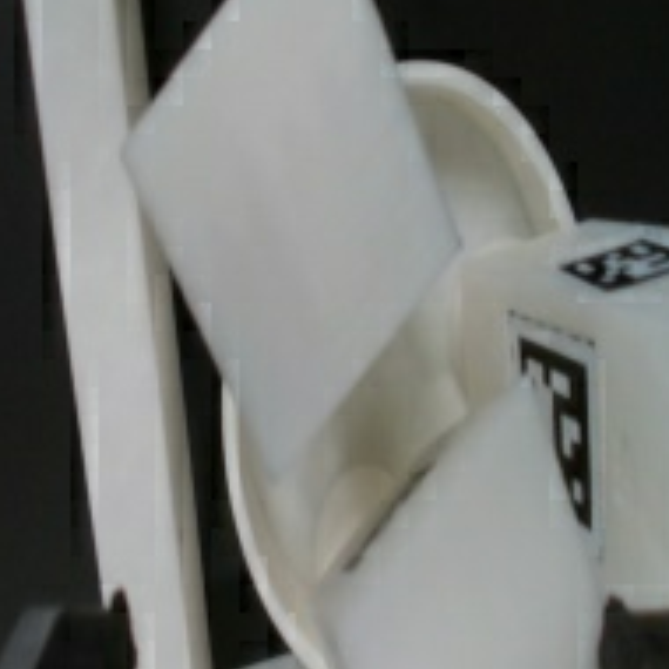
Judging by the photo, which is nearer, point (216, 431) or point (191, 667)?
point (191, 667)

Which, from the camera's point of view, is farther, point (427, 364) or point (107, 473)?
point (427, 364)

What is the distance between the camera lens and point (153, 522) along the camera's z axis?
0.142 metres

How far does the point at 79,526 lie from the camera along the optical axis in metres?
0.170

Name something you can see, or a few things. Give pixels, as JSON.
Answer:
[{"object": "tilted leg", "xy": [283, 248]}]

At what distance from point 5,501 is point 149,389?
0.064 m

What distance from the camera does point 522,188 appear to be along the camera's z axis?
0.162m

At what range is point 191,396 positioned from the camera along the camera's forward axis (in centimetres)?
17.0

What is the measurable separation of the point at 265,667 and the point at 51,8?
121mm

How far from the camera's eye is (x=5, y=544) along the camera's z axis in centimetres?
16.8

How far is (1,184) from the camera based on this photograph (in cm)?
15.6

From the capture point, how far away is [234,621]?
0.179 metres

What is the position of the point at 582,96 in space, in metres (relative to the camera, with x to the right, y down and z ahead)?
(0.076, -0.041, 0.174)

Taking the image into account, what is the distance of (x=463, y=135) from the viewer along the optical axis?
16.0 centimetres

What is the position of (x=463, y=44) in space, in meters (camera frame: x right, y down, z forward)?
(0.038, -0.049, 0.167)

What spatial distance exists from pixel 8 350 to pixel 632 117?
19.3 centimetres

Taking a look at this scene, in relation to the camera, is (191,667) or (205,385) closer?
(191,667)

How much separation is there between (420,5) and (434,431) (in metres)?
0.072
